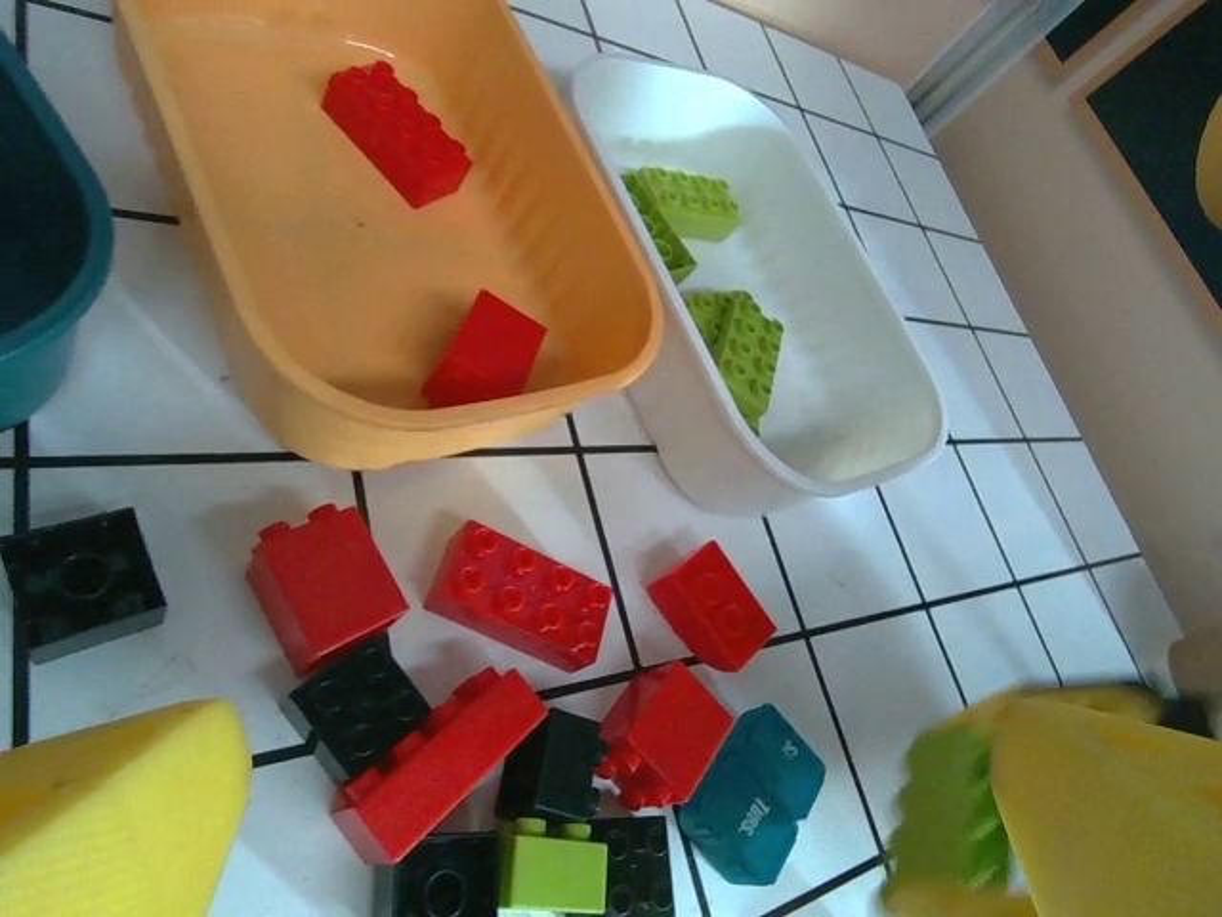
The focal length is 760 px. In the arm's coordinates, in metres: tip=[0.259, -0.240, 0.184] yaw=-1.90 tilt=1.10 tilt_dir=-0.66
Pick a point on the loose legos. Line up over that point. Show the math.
Loose legos: pixel (520, 595)
Where the gripper would land: (298, 838)
Gap right in the image ~ 0.054 m
Gap up in the image ~ 0.079 m
Image right, in the arm's axes = (cos(yaw), sin(yaw)) = (cos(-1.90), sin(-1.90)) = (-0.323, -0.946)
Image up, in the arm's axes = (-sin(yaw), cos(yaw)) = (0.946, -0.323)
Move = gap right * image right + gap up * image up = 0.054 * (-0.323, -0.946) + 0.079 * (0.946, -0.323) = (0.057, -0.077) m
New position = tip + move = (0.259, -0.240) + (0.057, -0.077) = (0.316, -0.317) m
Length of the move = sqrt(0.057**2 + (-0.077)**2) = 0.096 m
Lined up before moving (within 0.02 m)? 0.096 >= 0.02, so no
